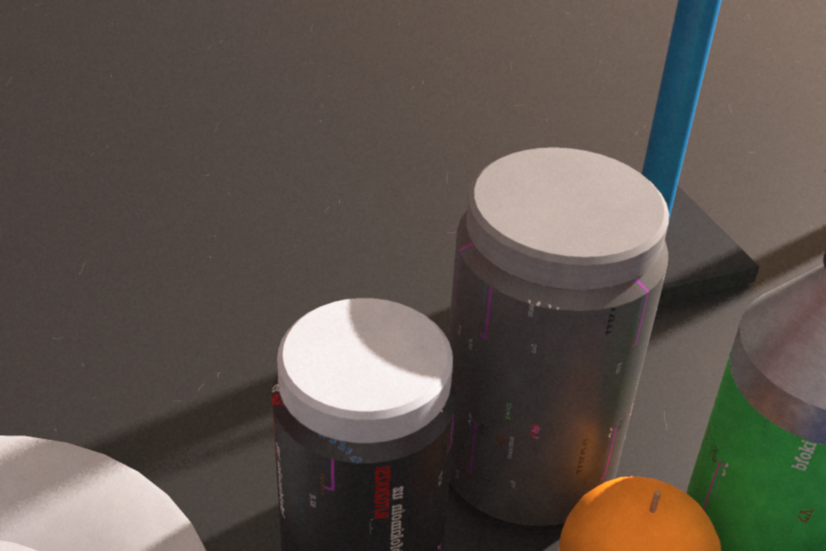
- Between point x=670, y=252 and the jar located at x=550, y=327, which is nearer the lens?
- The jar located at x=550, y=327.
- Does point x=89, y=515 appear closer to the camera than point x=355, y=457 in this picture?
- No.
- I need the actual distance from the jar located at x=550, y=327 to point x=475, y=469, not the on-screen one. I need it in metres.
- 0.092 metres.
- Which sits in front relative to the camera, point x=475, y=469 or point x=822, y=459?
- Point x=822, y=459.
